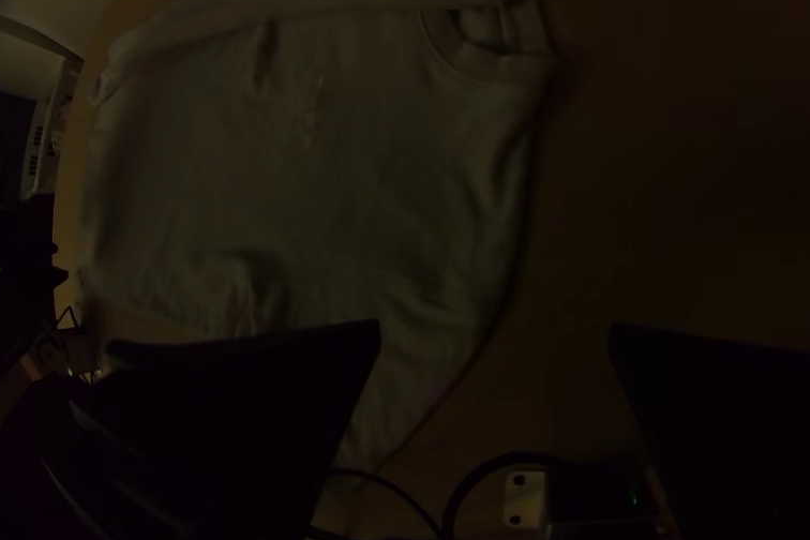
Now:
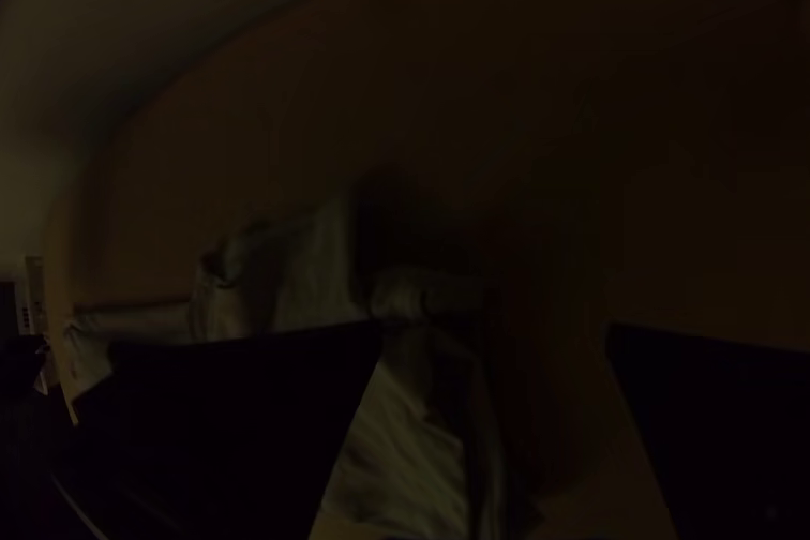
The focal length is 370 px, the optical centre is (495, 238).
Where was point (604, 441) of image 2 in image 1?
[623, 16]
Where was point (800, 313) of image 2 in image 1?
[773, 12]
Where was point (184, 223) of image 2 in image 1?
out of view
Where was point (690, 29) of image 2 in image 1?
out of view
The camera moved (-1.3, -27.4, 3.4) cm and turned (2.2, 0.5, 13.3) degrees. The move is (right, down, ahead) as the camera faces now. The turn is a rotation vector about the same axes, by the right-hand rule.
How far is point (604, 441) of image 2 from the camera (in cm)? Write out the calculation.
Match in image 1: (623, 16)
Lens distortion: too large to triangulate
Depth ≈ 17.9 cm
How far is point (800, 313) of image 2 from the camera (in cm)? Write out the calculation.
Match in image 1: (773, 12)
Lens distortion: too large to triangulate
Depth ≈ 16.9 cm
